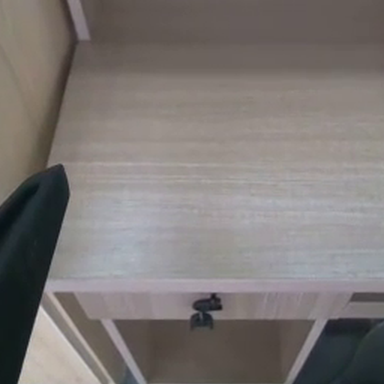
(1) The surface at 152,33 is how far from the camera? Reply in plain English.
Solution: I'd estimate 55.7 cm.
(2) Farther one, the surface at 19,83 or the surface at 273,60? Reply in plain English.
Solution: The surface at 273,60 is the more distant one.
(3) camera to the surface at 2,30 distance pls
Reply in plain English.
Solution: It's roughly 39.8 cm from the lens.
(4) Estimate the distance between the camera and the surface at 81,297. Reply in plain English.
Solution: It's 45.5 cm away.
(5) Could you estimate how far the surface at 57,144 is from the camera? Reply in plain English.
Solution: I'd say 46.6 cm.
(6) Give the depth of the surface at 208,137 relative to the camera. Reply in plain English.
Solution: 46.8 cm from the camera.
